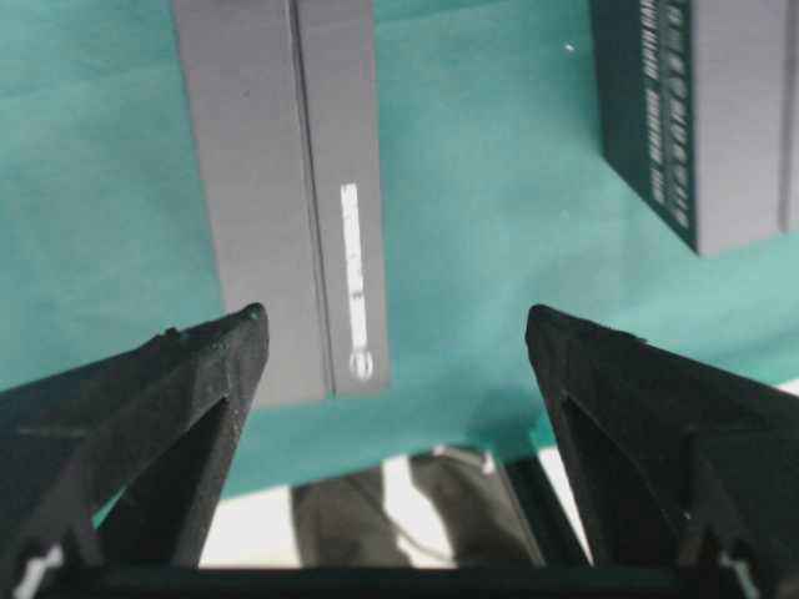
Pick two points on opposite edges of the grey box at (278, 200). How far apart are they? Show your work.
Physical size ≈ 5.2 cm
Edges: (207, 205), (381, 195)
Apparent size = √((381 - 207)² + (205 - 195)²) = 174 px
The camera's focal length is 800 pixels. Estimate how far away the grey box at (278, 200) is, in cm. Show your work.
Distance from the camera = focal length · physical size / apparent size = 800 · 5.2 / 174 = 23.9 cm
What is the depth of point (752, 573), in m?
0.08
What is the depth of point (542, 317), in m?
0.15
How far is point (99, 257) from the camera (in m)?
0.34
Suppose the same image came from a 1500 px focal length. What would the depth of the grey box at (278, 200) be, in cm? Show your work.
Distance from the camera = focal length · physical size / apparent size = 1500 · 5.2 / 174 = 44.8 cm
